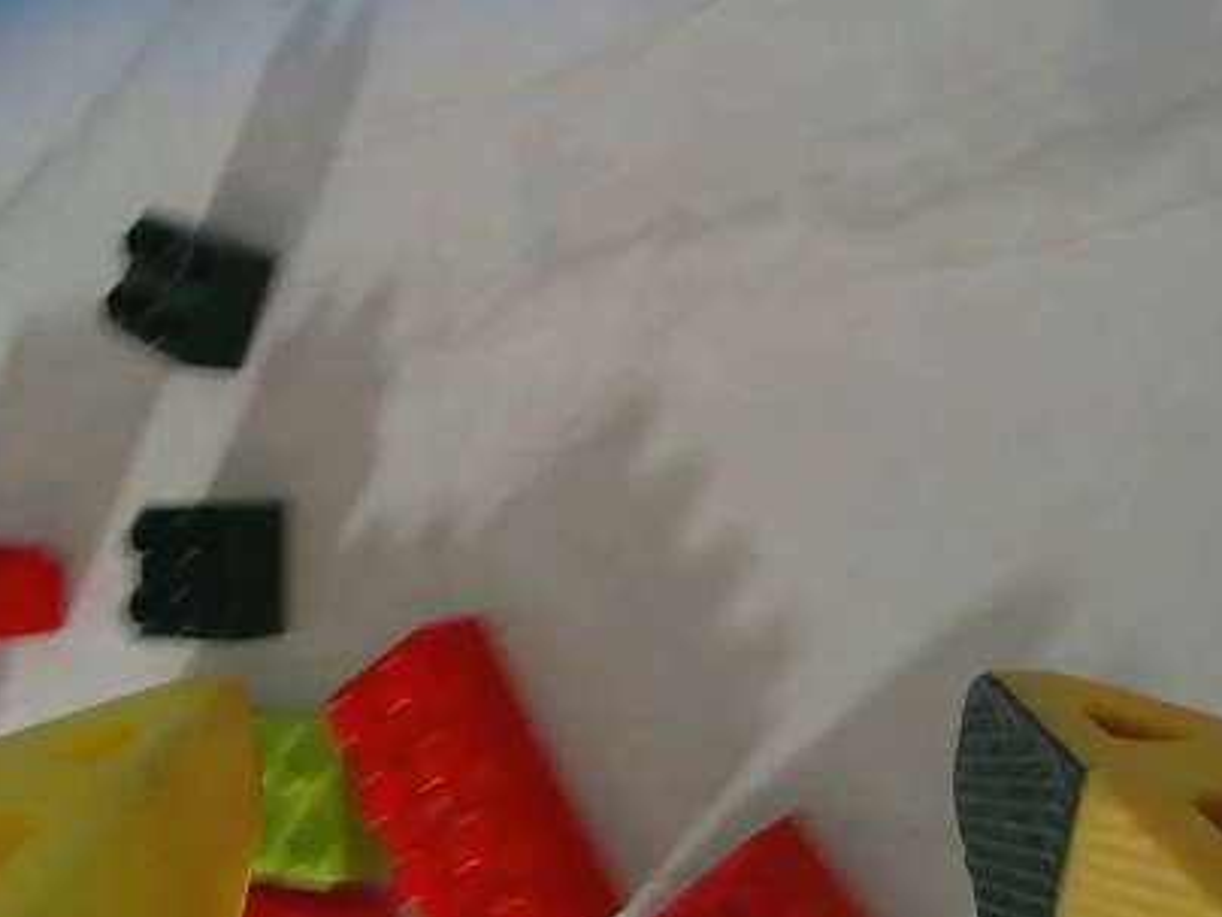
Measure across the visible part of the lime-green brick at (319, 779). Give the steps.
Real span ~ 3.3 cm
Edges: (319, 718), (319, 888)
Span in pixels = 888 - 718 = 170 px
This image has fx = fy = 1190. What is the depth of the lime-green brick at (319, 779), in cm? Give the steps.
Distance from the camera = focal length * real span / span in pixels = 1190 * 3.3 / 170 = 23.1 cm
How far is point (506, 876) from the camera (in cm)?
21.7
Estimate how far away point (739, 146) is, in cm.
23.3
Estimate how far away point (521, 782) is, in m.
0.23
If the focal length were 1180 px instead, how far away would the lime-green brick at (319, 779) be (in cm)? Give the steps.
Distance from the camera = focal length * real span / span in pixels = 1180 * 3.3 / 170 = 22.9 cm
